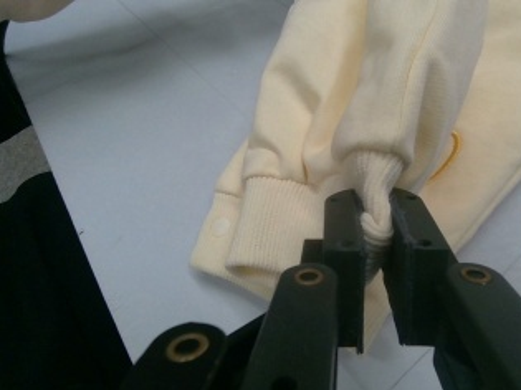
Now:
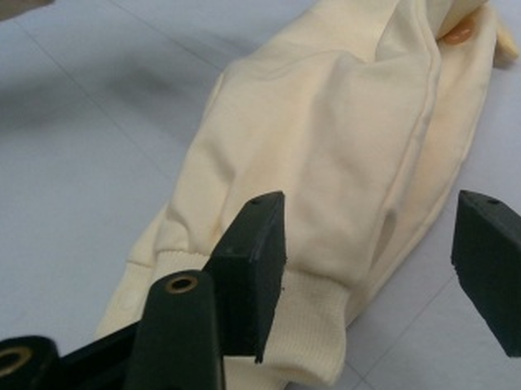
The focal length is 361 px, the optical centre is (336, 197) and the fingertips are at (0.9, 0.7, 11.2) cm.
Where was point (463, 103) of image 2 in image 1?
out of view
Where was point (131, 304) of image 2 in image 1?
[223, 232]
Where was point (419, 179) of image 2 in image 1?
[518, 115]
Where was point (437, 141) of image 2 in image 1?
out of view
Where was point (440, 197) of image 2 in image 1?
out of view
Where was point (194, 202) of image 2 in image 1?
[279, 128]
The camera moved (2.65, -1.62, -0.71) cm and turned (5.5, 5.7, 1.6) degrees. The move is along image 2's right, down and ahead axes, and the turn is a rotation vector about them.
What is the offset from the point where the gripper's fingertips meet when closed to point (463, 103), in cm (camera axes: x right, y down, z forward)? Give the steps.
Match in image 1: out of view, so can't triangulate
Depth by eye ≈ 22.3 cm
Right of the camera = (x - centre x) * depth / focal length = (463 - 336) * 22.3 / 361 = 7.8 cm
Down from the camera = (y - centre y) * depth / focal length = (103 - 197) * 22.3 / 361 = -5.8 cm
Offset = (right, down, depth) - fingertips = (7.8, -5.8, 22.3) - (0.9, 0.7, 11.2) = (6.9, -6.5, 11.1) cm
Would closing now pinch that exact spot? no
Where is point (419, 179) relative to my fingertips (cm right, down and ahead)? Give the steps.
Match in image 1: (518, 115)
Lens distortion: small
With the camera's turn undone = (518, 115) rotated by (-5.5, -5.7, -1.6) degrees = (471, 149)
Parallax in x = 471 - 419 = 52 px
Pixels from centre = 471 - 336 = 135 px
Depth = (focal length * move right - pixels from centre * move ahead) / parallax = (361 * 2.65 - 135 * (-0.71)) / 52 = (956.65 - (-95.85)) / 52 = 1052.5 / 52 = 20.2 cm
Right of the camera = (x - centre x) * depth / focal length = (419 - 336) * 20.2 / 361 = 4.6 cm
Down from the camera = (y - centre y) * depth / focal length = (179 - 197) * 20.2 / 361 = -1.0 cm
Offset = (right, down, depth) - fingertips = (4.6, -1.0, 20.2) - (0.9, 0.7, 11.2) = (3.7, -1.7, 9.0) cm
Would closing now pinch that exact spot? no
